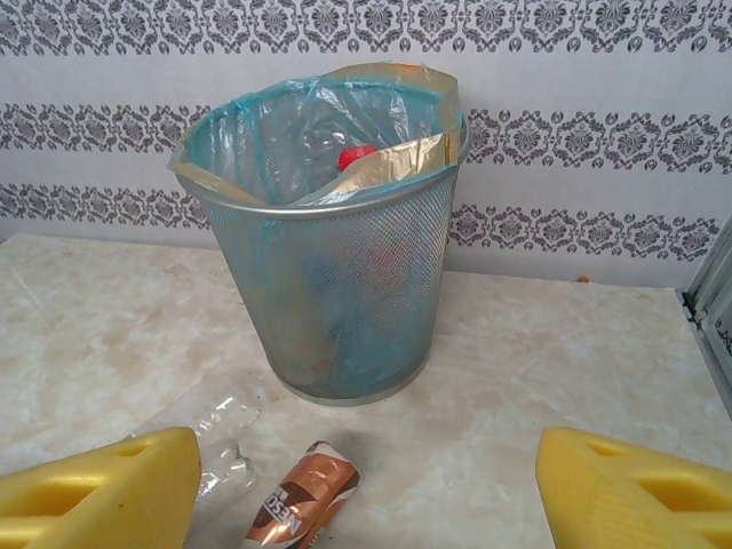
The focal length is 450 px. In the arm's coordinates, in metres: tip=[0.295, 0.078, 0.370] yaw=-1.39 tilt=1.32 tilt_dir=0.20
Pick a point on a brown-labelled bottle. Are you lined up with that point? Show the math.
Brown-labelled bottle: pixel (300, 504)
Spot straight below the gripper: below the image
Offset right in the image ≈ -0.076 m
Offset up in the image ≈ 0.118 m
Image right, in the arm's axes = (cos(yaw), sin(yaw)) = (cos(-1.39), sin(-1.39)) = (0.180, -0.984)
Image up, in the arm's axes = (-sin(yaw), cos(yaw)) = (0.984, 0.180)
Move = offset right * image right + offset up * image up = -0.076 * (0.180, -0.984) + 0.118 * (0.984, 0.180) = (0.102, 0.096) m
New position = tip + move = (0.295, 0.078) + (0.102, 0.096) = (0.397, 0.174) m
Length of the move = sqrt(0.102^2 + 0.096^2) = 0.140 m
Lined up (within 0.02 m)? 0.140 >= 0.02, so no
